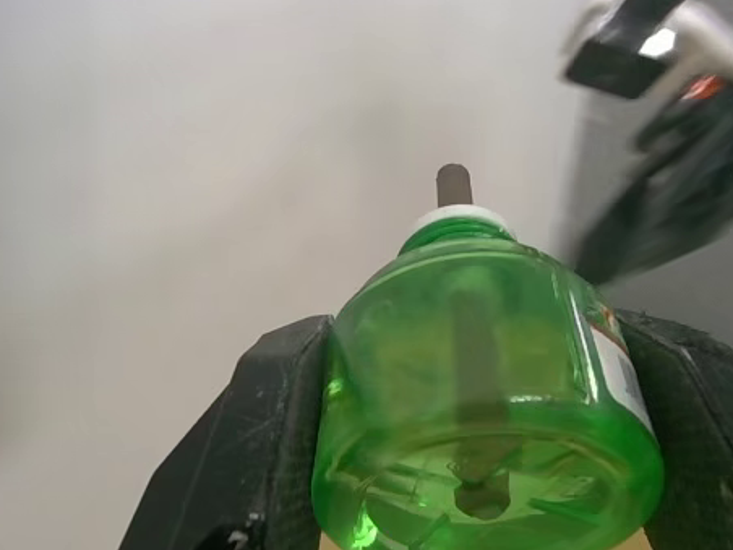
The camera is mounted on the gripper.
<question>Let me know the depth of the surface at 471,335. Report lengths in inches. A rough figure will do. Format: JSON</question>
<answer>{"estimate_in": 3}</answer>
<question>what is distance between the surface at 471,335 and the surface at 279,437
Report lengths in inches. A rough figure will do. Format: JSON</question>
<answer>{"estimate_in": 1}</answer>
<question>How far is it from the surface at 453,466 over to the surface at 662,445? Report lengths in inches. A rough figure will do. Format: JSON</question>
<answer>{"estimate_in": 1}</answer>
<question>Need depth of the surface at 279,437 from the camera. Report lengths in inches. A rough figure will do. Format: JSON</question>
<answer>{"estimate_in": 3}</answer>
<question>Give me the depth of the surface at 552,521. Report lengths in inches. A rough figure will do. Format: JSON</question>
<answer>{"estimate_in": 3}</answer>
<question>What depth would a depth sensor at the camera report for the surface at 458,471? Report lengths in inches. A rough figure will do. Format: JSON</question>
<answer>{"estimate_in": 3}</answer>
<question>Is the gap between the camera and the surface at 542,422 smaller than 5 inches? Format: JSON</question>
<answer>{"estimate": true}</answer>
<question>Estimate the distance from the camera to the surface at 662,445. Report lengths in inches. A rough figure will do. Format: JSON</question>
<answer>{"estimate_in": 3}</answer>
